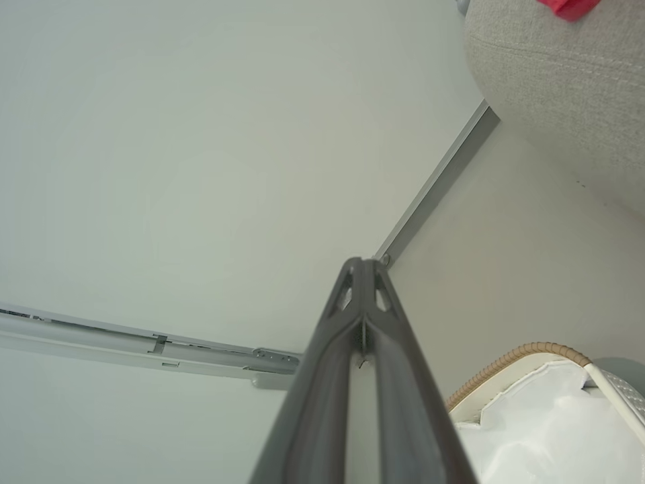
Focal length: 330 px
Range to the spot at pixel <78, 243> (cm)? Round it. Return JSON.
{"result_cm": 70}
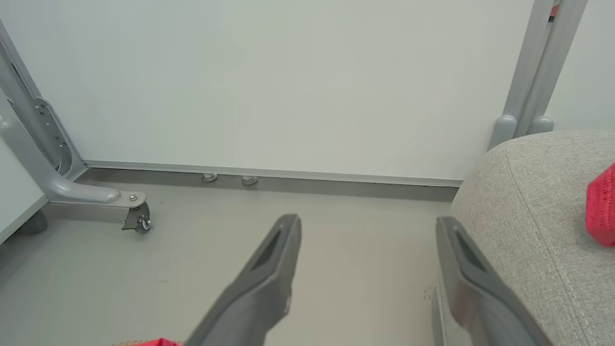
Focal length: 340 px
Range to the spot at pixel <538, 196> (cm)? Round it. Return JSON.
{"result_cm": 29}
